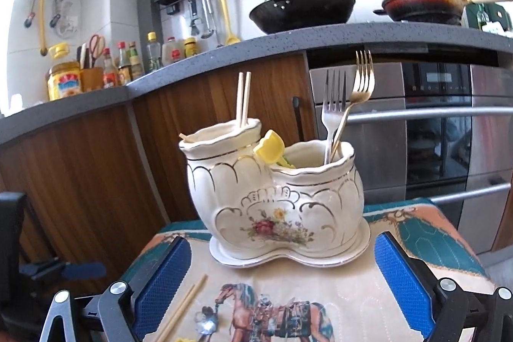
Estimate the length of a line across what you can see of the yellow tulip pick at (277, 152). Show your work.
True span ≈ 2.1 cm
Edges: (268, 164), (284, 145)
Span in the image = √((284 − 268)² + (164 − 145)²) = 25 px
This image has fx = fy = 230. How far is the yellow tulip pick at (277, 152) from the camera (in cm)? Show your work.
Distance from the camera = focal length × true span ÷ span in the image = 230 × 2.1 ÷ 25 = 19.3 cm
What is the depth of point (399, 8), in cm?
55.8
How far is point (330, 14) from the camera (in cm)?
58.2
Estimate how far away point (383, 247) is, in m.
0.101
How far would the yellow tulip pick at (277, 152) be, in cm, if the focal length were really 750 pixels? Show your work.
Distance from the camera = focal length × true span ÷ span in the image = 750 × 2.1 ÷ 25 = 63.0 cm
